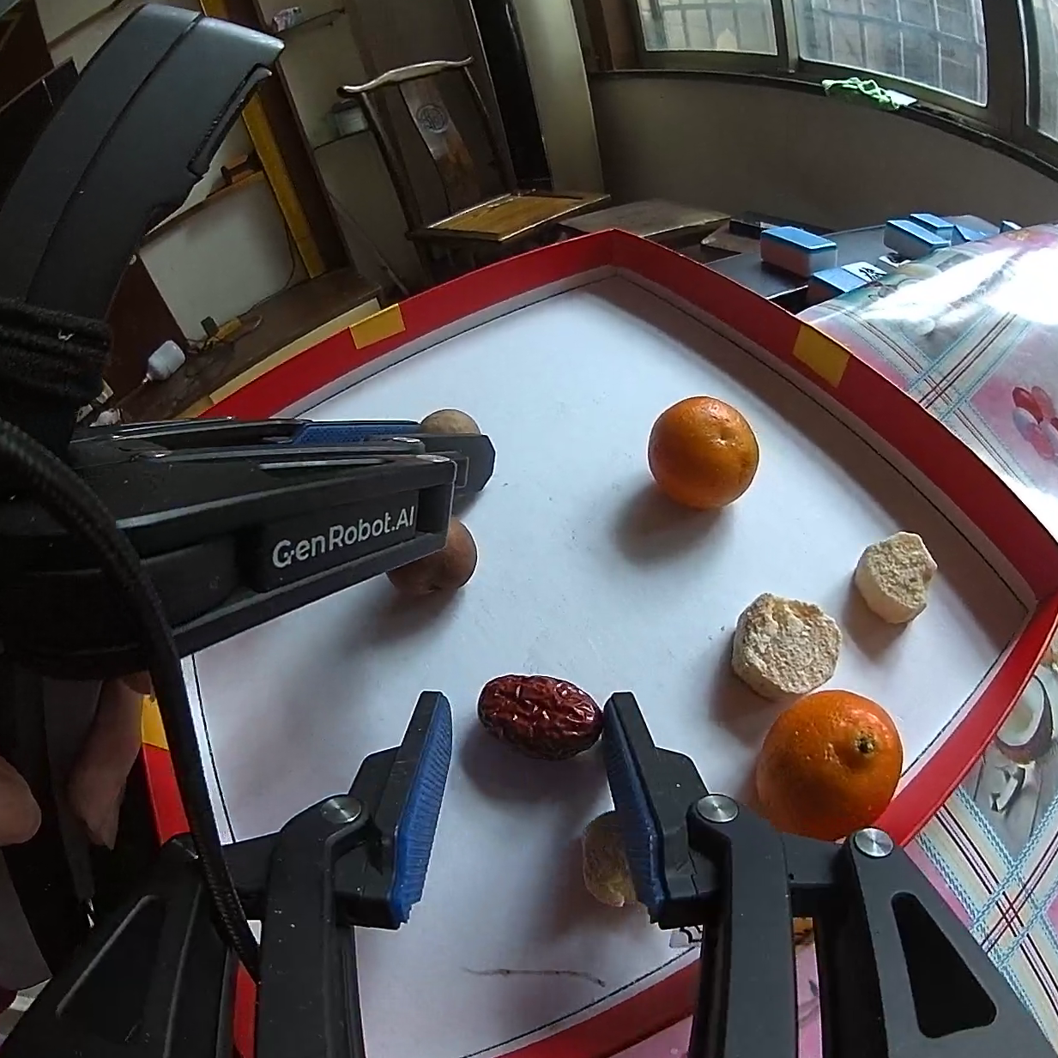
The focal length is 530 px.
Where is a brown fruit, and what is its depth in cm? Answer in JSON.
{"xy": [450, 568], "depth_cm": 14.4}
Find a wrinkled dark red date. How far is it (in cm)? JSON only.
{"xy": [545, 716], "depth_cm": 11.6}
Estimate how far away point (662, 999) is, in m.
0.079
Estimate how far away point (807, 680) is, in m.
0.113
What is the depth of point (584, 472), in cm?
17.4
